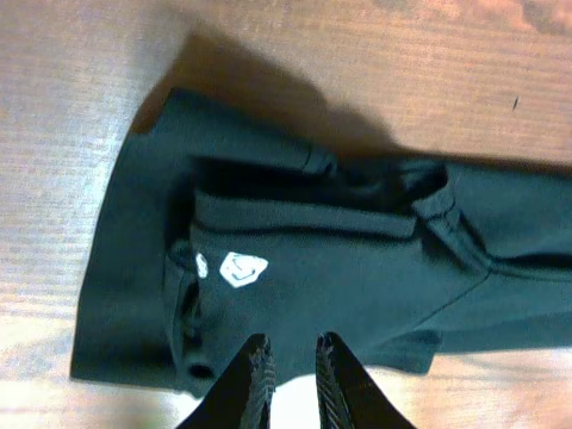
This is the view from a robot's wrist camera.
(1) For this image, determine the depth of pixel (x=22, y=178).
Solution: 18.6 centimeters
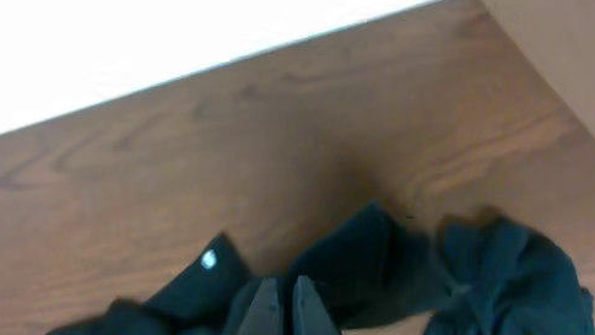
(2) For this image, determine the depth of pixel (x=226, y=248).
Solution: 55.1 centimeters
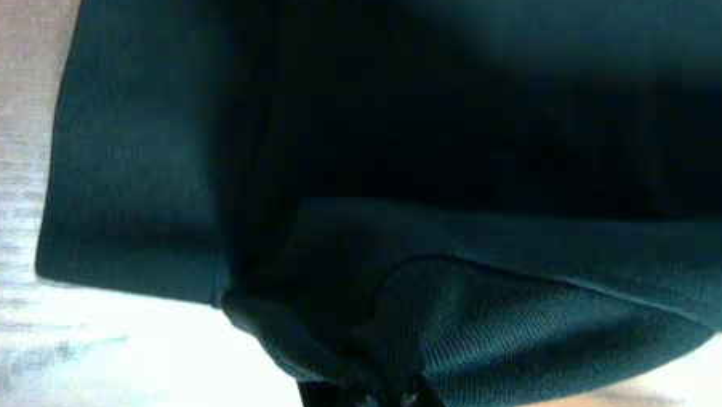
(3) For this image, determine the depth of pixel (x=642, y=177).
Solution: 24.5 centimeters
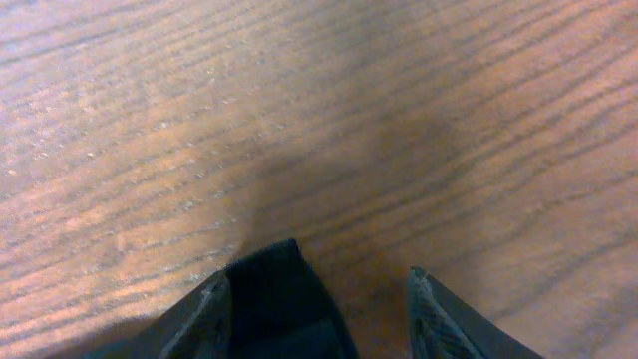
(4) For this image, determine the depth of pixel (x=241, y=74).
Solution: 12.1 centimeters
